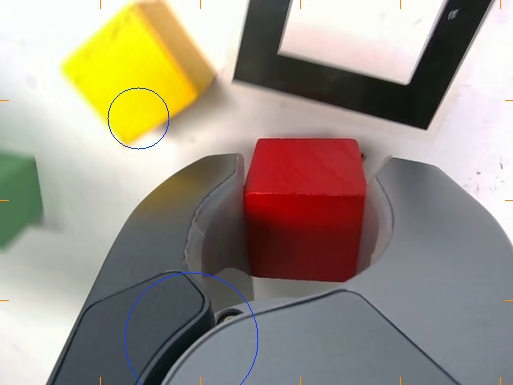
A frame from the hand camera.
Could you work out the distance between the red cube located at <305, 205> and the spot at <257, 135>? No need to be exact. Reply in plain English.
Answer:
Measured in 3D, the distance from the red cube located at <305, 205> to the spot at <257, 135> is 78 millimetres.
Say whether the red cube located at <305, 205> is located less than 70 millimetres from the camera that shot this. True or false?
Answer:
false
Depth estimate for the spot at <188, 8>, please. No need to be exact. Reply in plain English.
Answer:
By my estimate, the spot at <188, 8> is 156 millimetres from the camera.
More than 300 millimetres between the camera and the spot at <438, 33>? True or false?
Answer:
false
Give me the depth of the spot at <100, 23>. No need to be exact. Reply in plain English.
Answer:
The range from the camera to the spot at <100, 23> is 162 millimetres.
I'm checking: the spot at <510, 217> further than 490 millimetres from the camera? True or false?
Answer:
false
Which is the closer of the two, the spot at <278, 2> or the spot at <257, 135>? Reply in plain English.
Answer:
Looking at the spot at <278, 2> and the spot at <257, 135>, the camera sits closer to the spot at <278, 2>.
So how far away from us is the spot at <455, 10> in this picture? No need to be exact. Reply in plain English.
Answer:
Along the camera's viewing axis, the spot at <455, 10> is 150 millimetres out.
